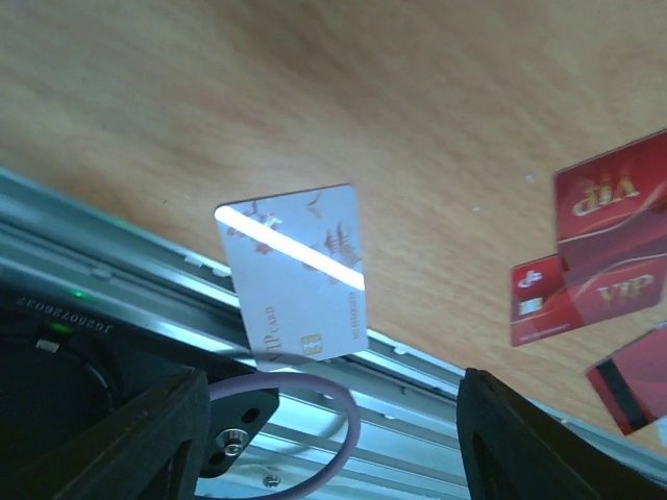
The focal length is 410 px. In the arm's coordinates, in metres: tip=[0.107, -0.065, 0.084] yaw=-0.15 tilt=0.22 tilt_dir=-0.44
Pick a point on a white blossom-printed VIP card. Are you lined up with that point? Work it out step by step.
White blossom-printed VIP card: pixel (293, 245)
Going straight down, the gripper lands at: (293, 235)
Offset right in the picture ≈ 0.000 m
Offset up in the picture ≈ -0.005 m
Picture right, in the arm's axes = (cos(yaw), sin(yaw)) = (cos(-0.15), sin(-0.15)) = (0.989, -0.149)
Picture up, in the arm's axes = (-sin(yaw), cos(yaw)) = (0.149, 0.989)
Move = offset right × picture right + offset up × picture up = 0.000 × (0.989, -0.149) + (-0.005) × (0.149, 0.989) = (-0.001, -0.005) m
New position = tip + move = (0.107, -0.065) + (-0.001, -0.005) = (0.106, -0.070) m
Length of the move = √((-0.001)² + (-0.005)²) = 0.005 m
Lined up (within 0.02 m)? 0.005 < 0.02, so yes
